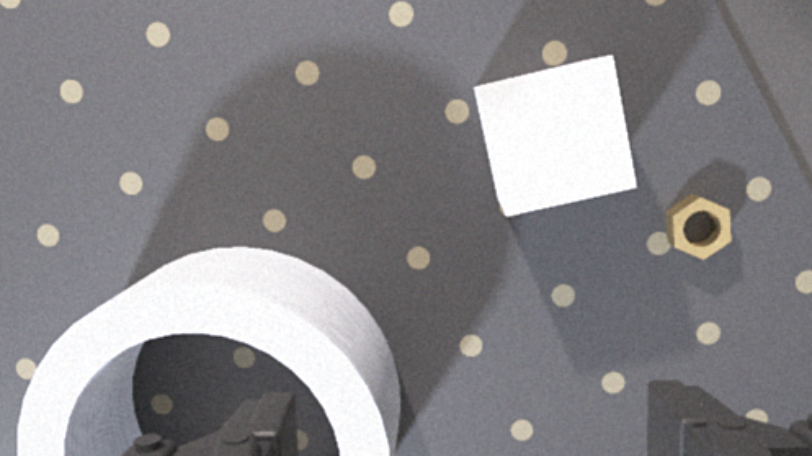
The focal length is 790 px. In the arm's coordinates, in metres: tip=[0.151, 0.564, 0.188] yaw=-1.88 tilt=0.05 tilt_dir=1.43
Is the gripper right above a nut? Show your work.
Nut: pixel (714, 234)
Going straight down, the gripper lands at: (462, 318)
Error right in the picture: about 0.075 m
Error up in the picture: about 0.026 m
Picture right, in the arm's axes = (cos(yaw), sin(yaw)) = (cos(-1.88), sin(-1.88)) = (-0.304, -0.953)
Picture up, in the arm's axes = (-sin(yaw), cos(yaw)) = (0.953, -0.304)
Move = error right * picture right + error up * picture up = 0.075 * (-0.304, -0.953) + 0.026 * (0.953, -0.304) = (0.002, -0.079) m
New position = tip + move = (0.151, 0.564) + (0.002, -0.079) = (0.153, 0.485) m
Distance to move = sqrt(0.002^2 + (-0.079)^2) = 0.079 m
Lined up (within 0.02 m)? 0.079 >= 0.02, so no
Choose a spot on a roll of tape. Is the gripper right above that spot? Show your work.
Roll of tape: pixel (216, 299)
Going straight down, the gripper lands at: (462, 318)
Error right in the picture: about -0.063 m
Error up in the picture: about 0.021 m
Picture right, in the arm's axes = (cos(yaw), sin(yaw)) = (cos(-1.88), sin(-1.88)) = (-0.304, -0.953)
Picture up, in the arm's axes = (-sin(yaw), cos(yaw)) = (0.953, -0.304)
Move = error right * picture right + error up * picture up = -0.063 * (-0.304, -0.953) + 0.021 * (0.953, -0.304) = (0.039, 0.054) m
New position = tip + move = (0.151, 0.564) + (0.039, 0.054) = (0.190, 0.618) m
Distance to move = sqrt(0.039^2 + 0.054^2) = 0.067 m
Lined up (within 0.02 m)? 0.067 >= 0.02, so no
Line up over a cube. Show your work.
Cube: pixel (556, 136)
Going straight down, the gripper lands at: (462, 318)
Error right in the picture: about 0.024 m
Error up in the picture: about 0.058 m
Picture right, in the arm's axes = (cos(yaw), sin(yaw)) = (cos(-1.88), sin(-1.88)) = (-0.304, -0.953)
Picture up, in the arm's axes = (-sin(yaw), cos(yaw)) = (0.953, -0.304)
Move = error right * picture right + error up * picture up = 0.024 * (-0.304, -0.953) + 0.058 * (0.953, -0.304) = (0.048, -0.041) m
New position = tip + move = (0.151, 0.564) + (0.048, -0.041) = (0.199, 0.523) m
Distance to move = sqrt(0.048^2 + (-0.041)^2) = 0.063 m
Lined up before moving (within 0.02 m)? 0.063 >= 0.02, so no
